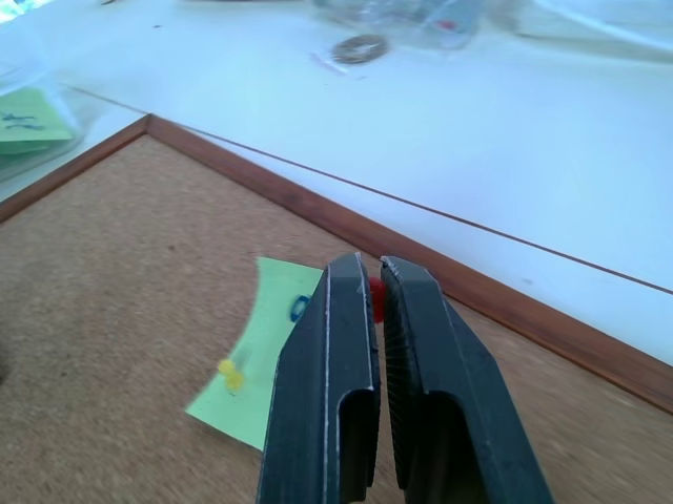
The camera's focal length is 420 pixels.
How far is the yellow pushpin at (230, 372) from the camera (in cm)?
17.8
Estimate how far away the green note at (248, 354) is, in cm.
17.3
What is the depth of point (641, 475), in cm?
12.9
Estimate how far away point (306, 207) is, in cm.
23.0
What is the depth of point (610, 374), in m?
0.148
